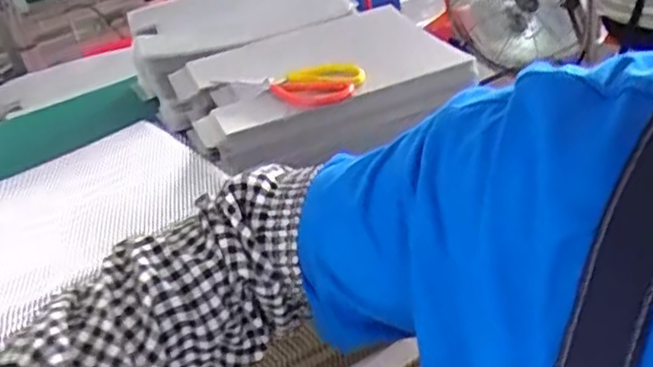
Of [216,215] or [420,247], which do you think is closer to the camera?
[420,247]

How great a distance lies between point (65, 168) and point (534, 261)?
651mm

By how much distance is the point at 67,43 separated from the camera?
79.38 inches

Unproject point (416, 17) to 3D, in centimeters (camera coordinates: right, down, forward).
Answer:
(34.6, -63.5, 254.8)

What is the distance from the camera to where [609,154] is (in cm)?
24.9

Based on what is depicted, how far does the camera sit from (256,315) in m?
0.39

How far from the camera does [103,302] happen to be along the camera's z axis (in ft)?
1.15

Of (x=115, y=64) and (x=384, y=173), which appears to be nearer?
(x=384, y=173)

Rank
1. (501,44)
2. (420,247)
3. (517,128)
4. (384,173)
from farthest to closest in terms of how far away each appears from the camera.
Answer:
1. (501,44)
2. (384,173)
3. (420,247)
4. (517,128)

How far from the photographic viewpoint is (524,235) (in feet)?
0.86

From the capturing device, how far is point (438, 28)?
7.409 feet

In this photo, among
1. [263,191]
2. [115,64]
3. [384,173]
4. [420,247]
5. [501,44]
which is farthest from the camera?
[501,44]

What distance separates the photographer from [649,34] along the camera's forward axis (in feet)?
4.44

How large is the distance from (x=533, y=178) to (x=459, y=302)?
0.06 m

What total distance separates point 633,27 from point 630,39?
0.081 ft

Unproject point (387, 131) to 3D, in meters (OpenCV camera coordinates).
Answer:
(0.073, -0.062, 0.793)

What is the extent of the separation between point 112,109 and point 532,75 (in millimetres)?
936

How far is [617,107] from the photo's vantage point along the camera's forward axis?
0.835 ft

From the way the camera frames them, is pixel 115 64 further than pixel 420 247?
Yes

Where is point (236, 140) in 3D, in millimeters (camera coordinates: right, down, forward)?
(-100, -48, 741)

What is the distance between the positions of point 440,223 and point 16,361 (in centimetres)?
21.0

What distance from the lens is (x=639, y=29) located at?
4.479 feet

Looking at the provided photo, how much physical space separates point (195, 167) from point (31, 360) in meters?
0.48
